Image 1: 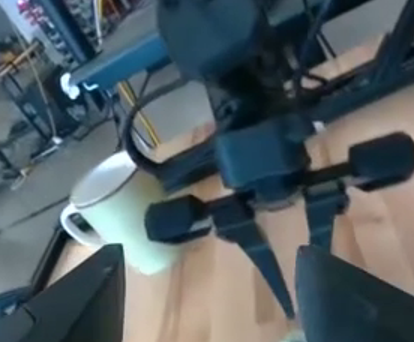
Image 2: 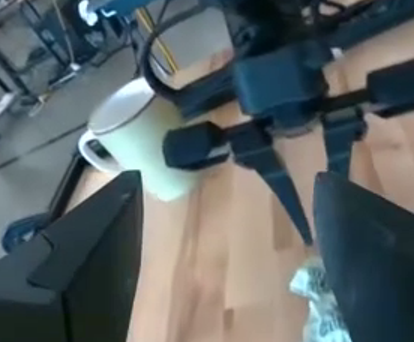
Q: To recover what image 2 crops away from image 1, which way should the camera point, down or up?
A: up
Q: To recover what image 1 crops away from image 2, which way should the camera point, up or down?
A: down
